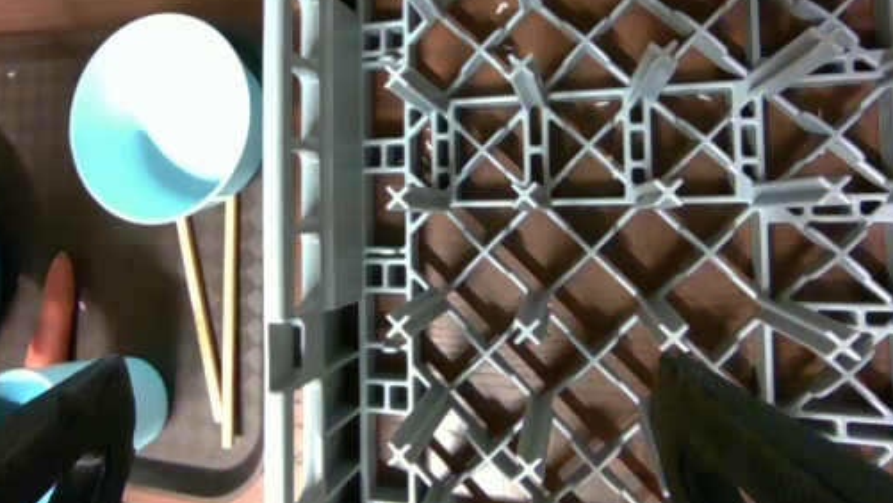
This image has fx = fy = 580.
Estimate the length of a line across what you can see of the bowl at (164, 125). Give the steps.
Actual span: about 11.7 cm
Opposite edges: (165, 15), (165, 222)
Span in the image = 222 - 15 = 207 px
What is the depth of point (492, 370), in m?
0.316
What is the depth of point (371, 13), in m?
0.338
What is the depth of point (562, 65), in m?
0.304
